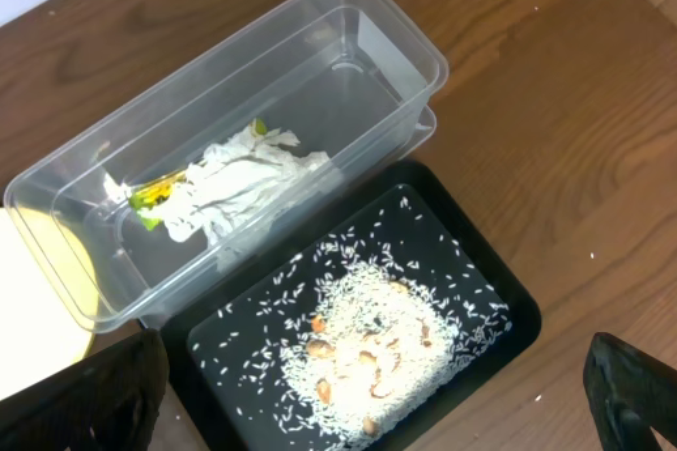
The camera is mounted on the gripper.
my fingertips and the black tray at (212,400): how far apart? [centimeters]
32.1 centimetres.
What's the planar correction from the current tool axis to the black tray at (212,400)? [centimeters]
13.5 centimetres left / 22.2 centimetres down.
